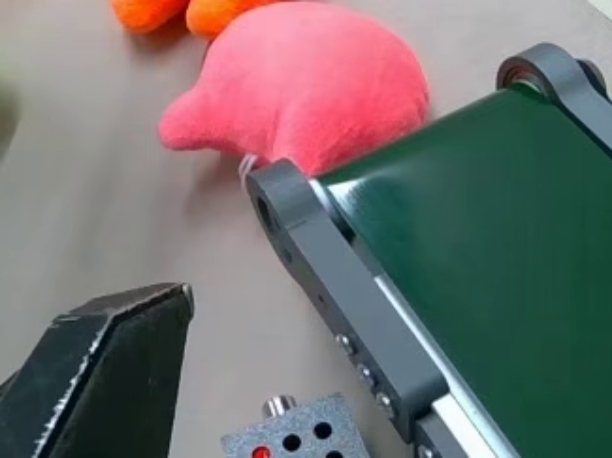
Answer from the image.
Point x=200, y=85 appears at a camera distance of 11.7 inches.
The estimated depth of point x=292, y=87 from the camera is 11.0 inches.
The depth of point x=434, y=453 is 7.1 inches.
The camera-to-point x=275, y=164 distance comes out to 9.1 inches.
